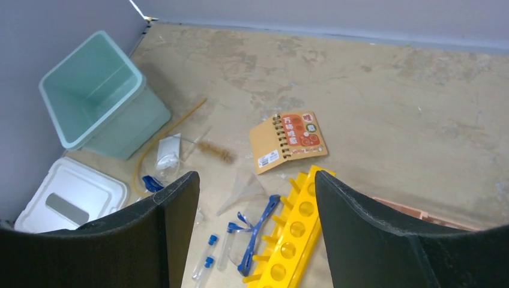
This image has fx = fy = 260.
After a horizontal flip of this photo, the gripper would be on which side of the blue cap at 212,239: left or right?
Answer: left
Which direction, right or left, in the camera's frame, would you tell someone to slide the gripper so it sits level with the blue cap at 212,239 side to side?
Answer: left
